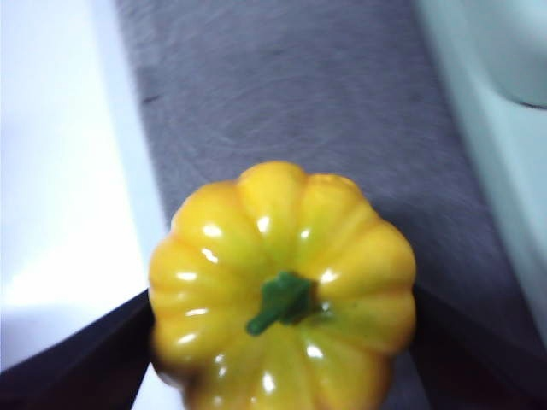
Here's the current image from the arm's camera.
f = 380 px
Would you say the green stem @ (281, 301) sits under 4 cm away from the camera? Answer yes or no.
no

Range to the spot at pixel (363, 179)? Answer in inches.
7.7 in

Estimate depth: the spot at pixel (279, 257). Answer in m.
0.092 m

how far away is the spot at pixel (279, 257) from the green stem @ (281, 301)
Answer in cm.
1.1 cm

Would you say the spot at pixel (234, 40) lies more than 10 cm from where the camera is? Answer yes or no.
yes

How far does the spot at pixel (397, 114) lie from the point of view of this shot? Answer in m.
0.199 m

